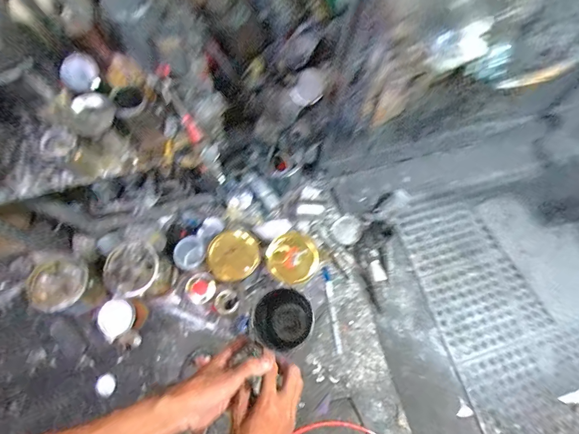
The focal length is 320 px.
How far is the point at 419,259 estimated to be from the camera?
4.051 ft

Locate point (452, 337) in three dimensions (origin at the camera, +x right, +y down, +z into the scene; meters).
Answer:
(0.581, 0.430, 1.148)

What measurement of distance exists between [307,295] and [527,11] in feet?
3.178

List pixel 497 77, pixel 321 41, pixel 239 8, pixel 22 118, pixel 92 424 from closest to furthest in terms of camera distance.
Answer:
pixel 92 424, pixel 497 77, pixel 22 118, pixel 239 8, pixel 321 41

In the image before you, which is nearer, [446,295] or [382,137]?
[382,137]

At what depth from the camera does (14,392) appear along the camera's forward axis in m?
1.128

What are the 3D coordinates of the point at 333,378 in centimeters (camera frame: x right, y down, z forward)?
(15.2, 55.1, 109.8)

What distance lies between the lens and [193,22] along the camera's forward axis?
827 mm

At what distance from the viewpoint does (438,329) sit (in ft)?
3.791

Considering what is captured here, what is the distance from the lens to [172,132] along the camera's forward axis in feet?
2.415

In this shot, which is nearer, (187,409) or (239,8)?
(187,409)

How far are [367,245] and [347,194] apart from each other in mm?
223

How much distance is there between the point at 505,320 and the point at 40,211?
1605 mm

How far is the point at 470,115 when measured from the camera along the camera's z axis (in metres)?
1.088

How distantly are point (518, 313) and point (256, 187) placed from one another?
1073mm

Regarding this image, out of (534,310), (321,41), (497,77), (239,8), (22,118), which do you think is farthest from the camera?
(534,310)

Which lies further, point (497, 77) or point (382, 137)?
point (382, 137)

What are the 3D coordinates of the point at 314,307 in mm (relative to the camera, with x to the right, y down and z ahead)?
(91, 329, 1173)

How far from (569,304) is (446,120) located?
84.4 centimetres

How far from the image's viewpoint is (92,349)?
1.134 meters

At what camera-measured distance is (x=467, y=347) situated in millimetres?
1137

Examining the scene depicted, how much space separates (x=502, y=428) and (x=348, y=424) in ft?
1.670

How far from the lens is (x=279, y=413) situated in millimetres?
412
